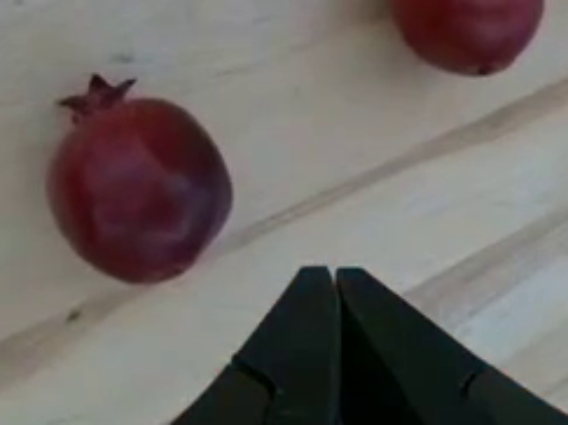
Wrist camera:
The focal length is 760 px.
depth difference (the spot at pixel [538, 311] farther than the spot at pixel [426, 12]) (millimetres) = 85
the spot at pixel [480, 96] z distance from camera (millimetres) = 280
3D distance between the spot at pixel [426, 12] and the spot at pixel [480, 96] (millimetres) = 64
